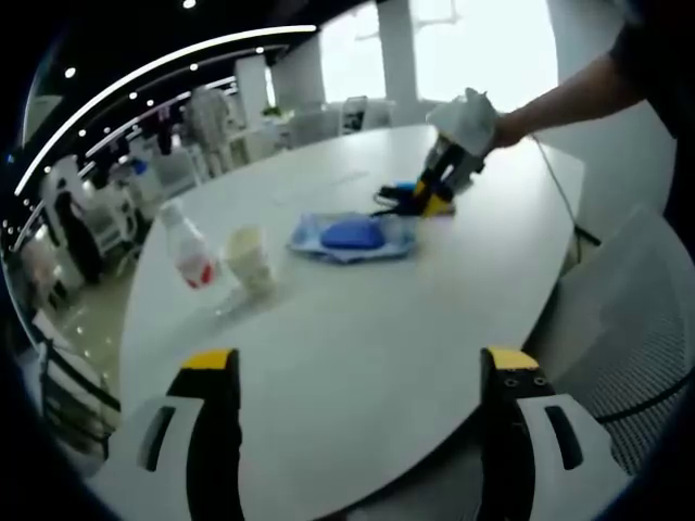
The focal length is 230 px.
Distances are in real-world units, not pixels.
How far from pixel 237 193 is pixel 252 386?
0.641 metres

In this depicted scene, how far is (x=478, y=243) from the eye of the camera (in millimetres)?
362

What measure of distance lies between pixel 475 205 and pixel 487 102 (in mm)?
310

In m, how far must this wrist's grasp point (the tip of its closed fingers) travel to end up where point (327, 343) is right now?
0.141

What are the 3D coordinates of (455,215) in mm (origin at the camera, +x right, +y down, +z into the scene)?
(203, -83, 439)

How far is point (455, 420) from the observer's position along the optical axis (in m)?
0.164

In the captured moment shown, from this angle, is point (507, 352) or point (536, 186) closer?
point (507, 352)

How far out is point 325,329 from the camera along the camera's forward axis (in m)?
0.267

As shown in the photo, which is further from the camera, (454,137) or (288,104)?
(288,104)

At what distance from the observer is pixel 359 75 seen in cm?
291.7

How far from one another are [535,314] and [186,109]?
3051 mm

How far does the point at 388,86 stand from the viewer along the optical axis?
8.375 feet

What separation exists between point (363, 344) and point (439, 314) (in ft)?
0.331

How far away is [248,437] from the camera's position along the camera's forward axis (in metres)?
0.160

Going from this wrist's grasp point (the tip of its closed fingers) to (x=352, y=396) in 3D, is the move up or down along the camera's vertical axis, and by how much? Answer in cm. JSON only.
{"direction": "down", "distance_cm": 9.0}

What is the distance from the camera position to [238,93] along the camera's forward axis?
363.7 centimetres

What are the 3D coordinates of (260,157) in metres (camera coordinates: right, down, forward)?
(-1.320, -1.338, 2.760)

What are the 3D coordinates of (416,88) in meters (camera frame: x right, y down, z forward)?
(0.754, -2.108, 2.278)

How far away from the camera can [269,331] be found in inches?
10.55

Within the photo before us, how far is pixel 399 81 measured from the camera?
7.861 ft

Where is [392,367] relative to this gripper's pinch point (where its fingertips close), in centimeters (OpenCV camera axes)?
(4.0, 6.7, 9.7)

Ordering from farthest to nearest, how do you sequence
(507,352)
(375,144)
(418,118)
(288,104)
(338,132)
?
(288,104)
(418,118)
(338,132)
(375,144)
(507,352)

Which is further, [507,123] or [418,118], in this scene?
[418,118]

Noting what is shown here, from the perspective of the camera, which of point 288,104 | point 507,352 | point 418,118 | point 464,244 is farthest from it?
point 288,104

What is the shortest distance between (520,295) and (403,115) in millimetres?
3106

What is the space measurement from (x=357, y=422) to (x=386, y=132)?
1.353m

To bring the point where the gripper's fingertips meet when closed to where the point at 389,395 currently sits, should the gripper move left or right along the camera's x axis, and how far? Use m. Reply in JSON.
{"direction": "right", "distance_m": 0.035}
